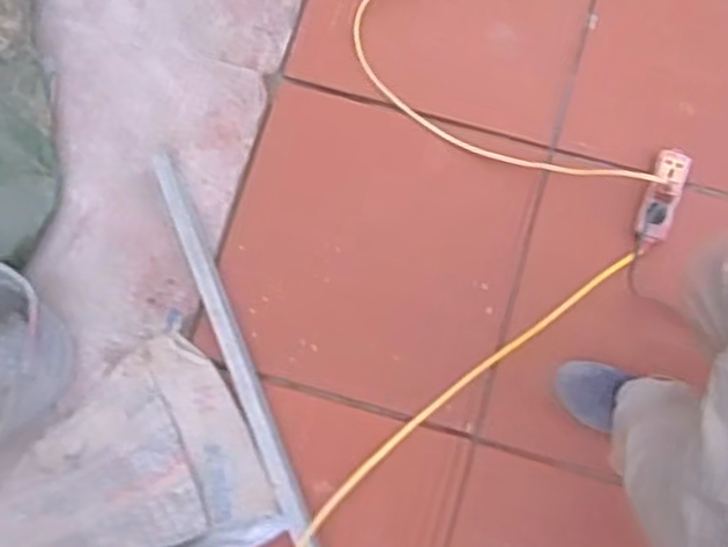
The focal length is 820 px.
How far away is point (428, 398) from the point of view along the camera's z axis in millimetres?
1403

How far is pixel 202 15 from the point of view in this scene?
1.54 metres

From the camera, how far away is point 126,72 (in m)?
1.56

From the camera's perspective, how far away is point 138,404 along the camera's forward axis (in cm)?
145.0

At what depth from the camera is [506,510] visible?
1379mm

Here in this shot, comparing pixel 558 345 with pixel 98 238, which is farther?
pixel 98 238

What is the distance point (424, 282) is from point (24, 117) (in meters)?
0.74

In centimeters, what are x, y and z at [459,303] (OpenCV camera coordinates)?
(16.7, 5.1, 141.9)

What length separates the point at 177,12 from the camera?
1.55 m

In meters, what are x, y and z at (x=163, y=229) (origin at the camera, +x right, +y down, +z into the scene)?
(-0.348, -0.082, 1.510)

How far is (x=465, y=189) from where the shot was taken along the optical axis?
1.43 meters

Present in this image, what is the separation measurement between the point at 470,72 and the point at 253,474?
787 mm

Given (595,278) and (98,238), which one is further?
(98,238)

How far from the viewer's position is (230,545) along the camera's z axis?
4.530 feet

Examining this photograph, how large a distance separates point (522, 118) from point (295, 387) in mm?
615

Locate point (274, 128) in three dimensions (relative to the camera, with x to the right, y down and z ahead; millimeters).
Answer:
(-158, -262, 1493)

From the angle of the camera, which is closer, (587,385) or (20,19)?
(587,385)

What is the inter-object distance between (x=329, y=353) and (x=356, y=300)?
3.91 inches

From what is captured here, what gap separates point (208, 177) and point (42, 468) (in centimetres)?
53.6

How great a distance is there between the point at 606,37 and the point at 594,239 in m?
0.39

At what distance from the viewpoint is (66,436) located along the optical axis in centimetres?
147.4
